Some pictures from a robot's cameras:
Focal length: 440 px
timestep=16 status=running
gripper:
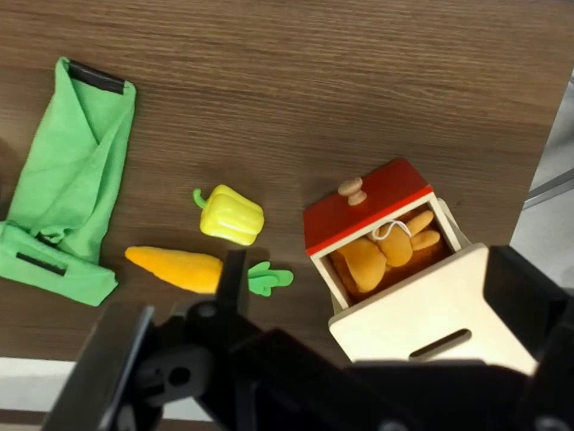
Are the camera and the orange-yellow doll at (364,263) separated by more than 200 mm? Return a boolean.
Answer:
True
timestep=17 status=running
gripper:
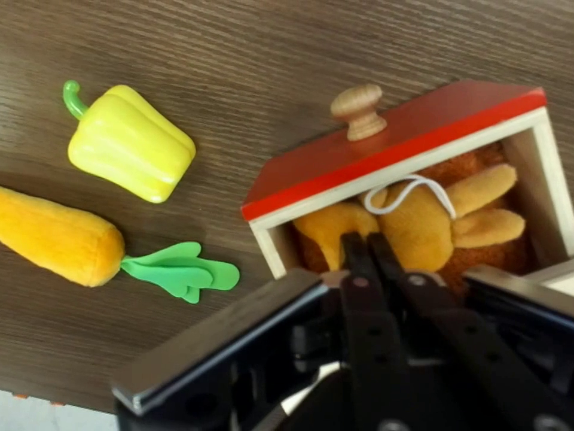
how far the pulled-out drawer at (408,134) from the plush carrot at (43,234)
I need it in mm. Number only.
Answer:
215
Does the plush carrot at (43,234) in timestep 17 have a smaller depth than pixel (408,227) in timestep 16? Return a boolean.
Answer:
True
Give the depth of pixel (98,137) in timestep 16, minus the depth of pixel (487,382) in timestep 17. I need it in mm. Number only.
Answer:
356
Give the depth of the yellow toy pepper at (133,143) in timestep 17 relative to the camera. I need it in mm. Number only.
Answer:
233
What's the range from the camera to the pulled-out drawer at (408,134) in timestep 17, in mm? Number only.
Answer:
171
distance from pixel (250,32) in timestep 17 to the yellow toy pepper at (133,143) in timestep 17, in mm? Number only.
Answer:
88
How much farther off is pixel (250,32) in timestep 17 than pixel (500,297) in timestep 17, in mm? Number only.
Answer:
123
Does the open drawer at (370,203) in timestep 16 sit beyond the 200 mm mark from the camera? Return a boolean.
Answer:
True
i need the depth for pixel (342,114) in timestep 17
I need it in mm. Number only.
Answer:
196
